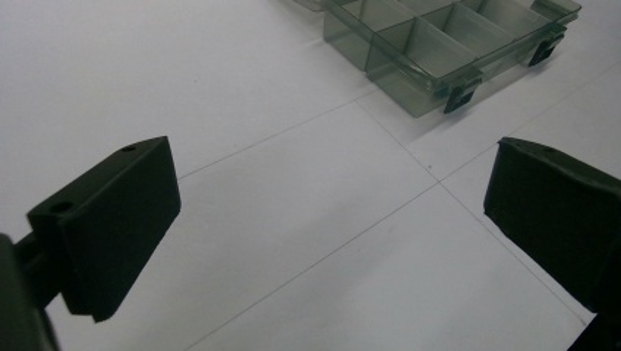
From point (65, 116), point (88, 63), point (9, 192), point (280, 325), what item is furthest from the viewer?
point (88, 63)

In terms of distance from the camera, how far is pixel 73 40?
0.272 m

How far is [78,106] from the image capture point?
23.0 centimetres

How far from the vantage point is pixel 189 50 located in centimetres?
27.7

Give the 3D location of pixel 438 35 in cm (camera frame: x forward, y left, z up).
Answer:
(24.9, -10.1, 11.1)

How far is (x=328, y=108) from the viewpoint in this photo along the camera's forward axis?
9.82 inches

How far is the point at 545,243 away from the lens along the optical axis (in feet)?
0.252

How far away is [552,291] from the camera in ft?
0.590

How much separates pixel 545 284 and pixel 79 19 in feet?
1.368

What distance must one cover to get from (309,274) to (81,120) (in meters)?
0.193

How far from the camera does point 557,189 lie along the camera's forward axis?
0.073m

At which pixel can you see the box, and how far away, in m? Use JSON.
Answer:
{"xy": [447, 44], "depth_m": 0.246}

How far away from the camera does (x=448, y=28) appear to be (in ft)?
0.952

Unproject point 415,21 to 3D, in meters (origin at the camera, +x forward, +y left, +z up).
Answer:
(0.259, -0.085, 0.127)

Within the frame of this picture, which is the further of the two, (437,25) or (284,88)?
(437,25)

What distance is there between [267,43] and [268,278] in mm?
215

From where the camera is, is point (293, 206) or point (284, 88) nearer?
point (293, 206)

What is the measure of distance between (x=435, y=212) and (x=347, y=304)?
83mm
